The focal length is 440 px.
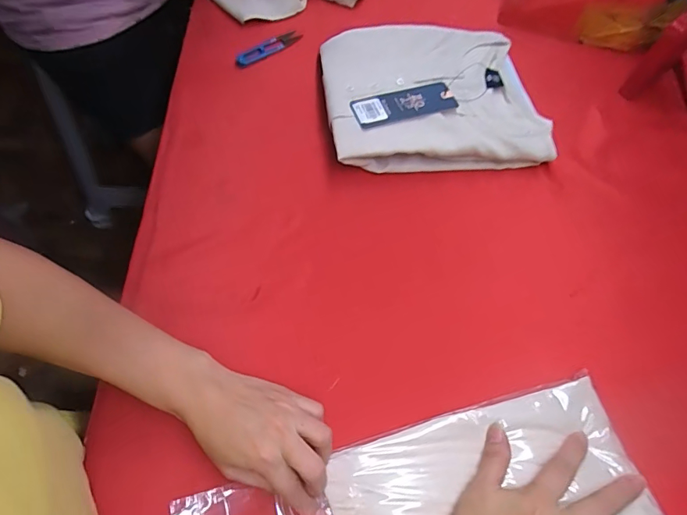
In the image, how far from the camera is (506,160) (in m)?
0.523

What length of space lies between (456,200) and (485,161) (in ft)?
0.204

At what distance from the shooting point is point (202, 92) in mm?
538

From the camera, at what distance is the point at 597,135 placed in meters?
0.556

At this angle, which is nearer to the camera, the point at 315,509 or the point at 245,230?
the point at 315,509

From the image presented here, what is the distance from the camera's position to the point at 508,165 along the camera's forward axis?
529 mm

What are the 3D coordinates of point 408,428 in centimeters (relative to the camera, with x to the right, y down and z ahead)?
(5.6, 14.9, 38.8)

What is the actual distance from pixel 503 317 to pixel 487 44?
367 millimetres

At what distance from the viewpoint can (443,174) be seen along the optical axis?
0.519 m

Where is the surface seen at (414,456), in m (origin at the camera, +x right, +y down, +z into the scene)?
(0.058, 0.167, 0.375)

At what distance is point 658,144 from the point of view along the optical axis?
0.568 metres

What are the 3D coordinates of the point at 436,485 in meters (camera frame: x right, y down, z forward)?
(0.074, 0.185, 0.362)

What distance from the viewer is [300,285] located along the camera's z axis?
0.443m

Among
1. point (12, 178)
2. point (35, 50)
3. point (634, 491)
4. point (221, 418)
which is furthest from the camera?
point (12, 178)

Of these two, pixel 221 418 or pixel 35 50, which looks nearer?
pixel 221 418

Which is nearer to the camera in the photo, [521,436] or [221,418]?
[221,418]

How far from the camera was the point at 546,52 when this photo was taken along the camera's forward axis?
632mm

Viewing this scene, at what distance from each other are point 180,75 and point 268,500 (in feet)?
1.658

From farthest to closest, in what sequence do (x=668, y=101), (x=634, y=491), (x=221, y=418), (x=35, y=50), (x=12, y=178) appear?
1. (x=12, y=178)
2. (x=35, y=50)
3. (x=668, y=101)
4. (x=634, y=491)
5. (x=221, y=418)

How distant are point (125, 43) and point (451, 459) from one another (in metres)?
0.798

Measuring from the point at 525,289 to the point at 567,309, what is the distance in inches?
1.72

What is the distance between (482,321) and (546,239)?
0.126 m

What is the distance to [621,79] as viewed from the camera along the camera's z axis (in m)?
0.619
